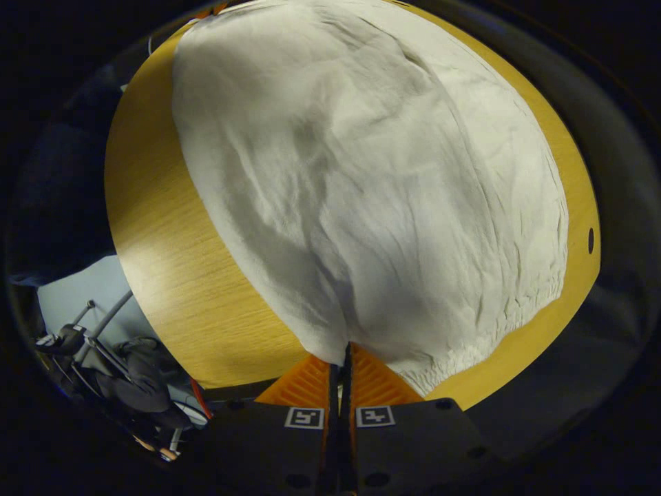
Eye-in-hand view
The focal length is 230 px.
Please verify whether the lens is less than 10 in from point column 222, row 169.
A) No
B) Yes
B)
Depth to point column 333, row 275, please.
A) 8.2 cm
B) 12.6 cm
B)
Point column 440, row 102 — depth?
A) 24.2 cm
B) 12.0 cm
B)
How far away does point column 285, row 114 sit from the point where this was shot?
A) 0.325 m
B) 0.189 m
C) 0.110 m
C)
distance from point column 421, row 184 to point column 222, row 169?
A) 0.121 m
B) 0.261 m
A)
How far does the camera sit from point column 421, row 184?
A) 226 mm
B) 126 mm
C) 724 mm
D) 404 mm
B)
